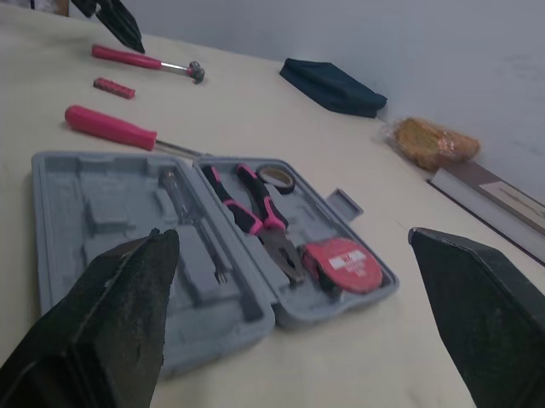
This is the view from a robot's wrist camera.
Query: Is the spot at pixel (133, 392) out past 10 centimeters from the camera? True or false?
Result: false
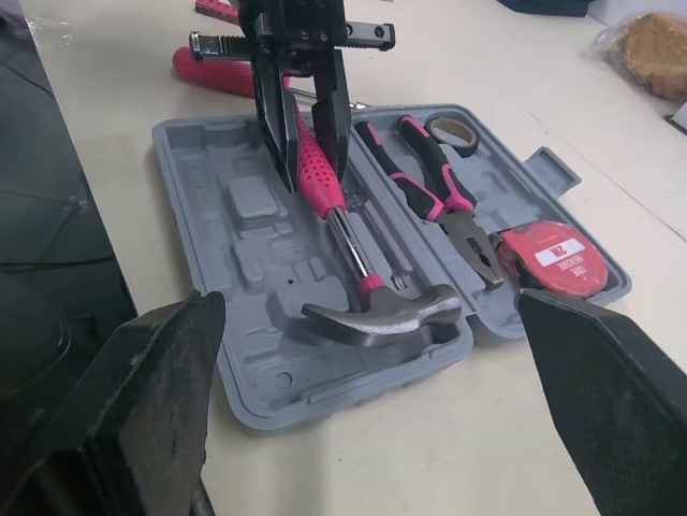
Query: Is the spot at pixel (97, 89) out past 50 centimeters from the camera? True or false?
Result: false
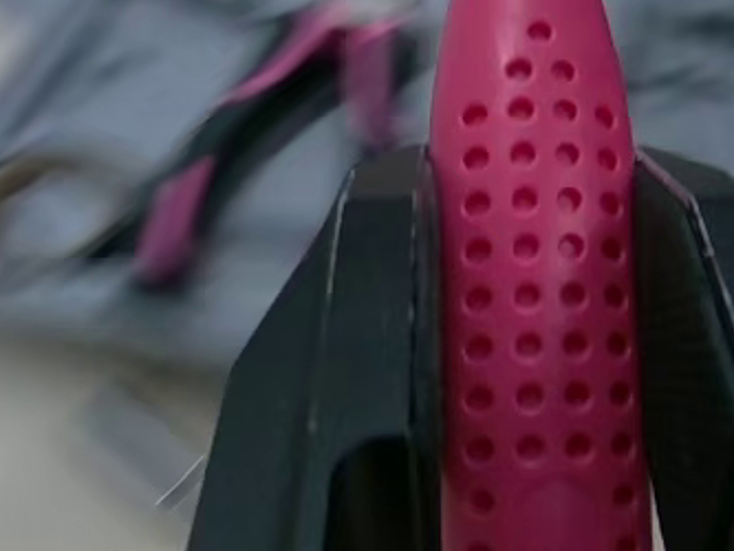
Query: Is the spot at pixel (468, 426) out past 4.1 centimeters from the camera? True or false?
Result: true
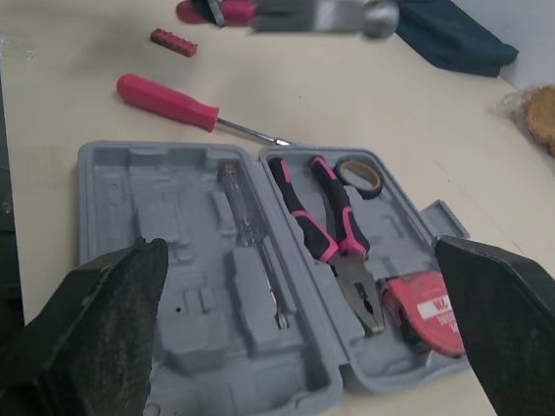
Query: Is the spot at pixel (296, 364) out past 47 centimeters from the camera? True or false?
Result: false
